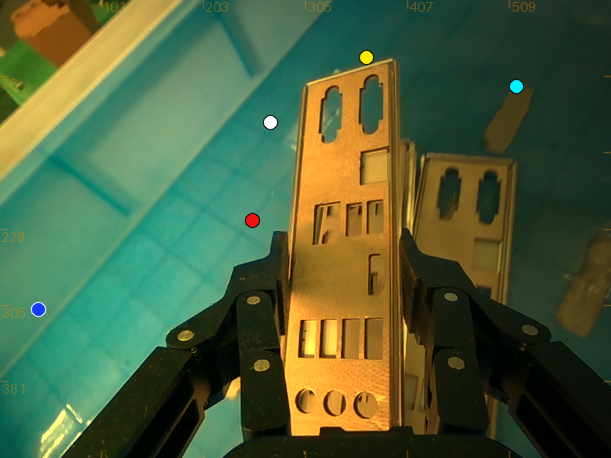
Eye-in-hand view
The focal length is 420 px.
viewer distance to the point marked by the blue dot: 25 cm
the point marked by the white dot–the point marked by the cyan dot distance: 15 cm
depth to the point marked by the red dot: 25 cm
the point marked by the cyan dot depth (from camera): 23 cm
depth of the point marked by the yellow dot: 28 cm
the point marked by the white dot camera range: 28 cm
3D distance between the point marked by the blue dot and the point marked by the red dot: 14 cm
